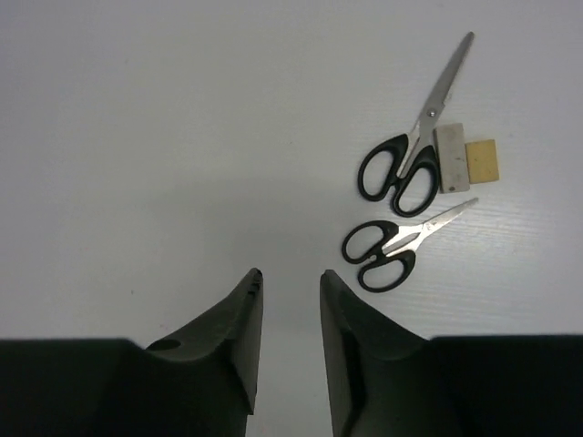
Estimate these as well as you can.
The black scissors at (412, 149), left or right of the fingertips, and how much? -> Right 99 mm
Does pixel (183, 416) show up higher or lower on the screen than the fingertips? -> Lower
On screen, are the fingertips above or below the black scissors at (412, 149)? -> Below
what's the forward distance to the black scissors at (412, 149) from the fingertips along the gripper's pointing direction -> 157 mm
